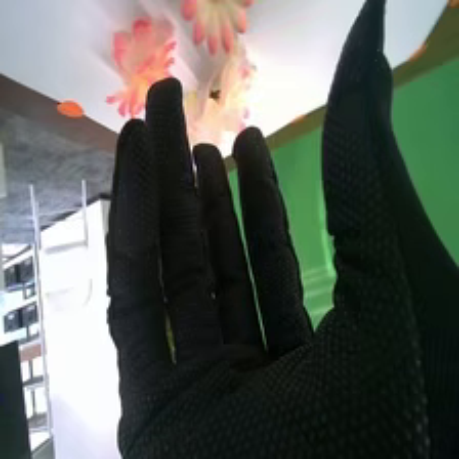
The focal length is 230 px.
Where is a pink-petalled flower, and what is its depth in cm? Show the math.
Pixel: (142, 58)
Edge pixels: (117, 64), (168, 70)
Span in the image = √((168 - 117)² + (70 - 64)²) = 51 px
Actual span ≈ 3.0 cm
Distance = focal length × actual span / span in the image = 230 × 3.0 / 51 = 13.5 cm
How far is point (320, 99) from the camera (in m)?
0.29
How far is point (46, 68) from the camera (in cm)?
14.4
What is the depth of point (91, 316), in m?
2.65
